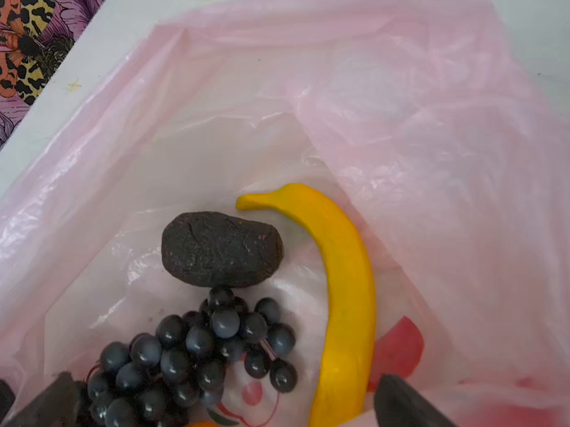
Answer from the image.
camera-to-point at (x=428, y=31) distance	6.0 in
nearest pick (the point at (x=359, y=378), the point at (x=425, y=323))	The point at (x=359, y=378)
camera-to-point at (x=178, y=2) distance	14.3 in
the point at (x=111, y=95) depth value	4.8 in
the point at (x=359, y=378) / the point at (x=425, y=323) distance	2.4 in
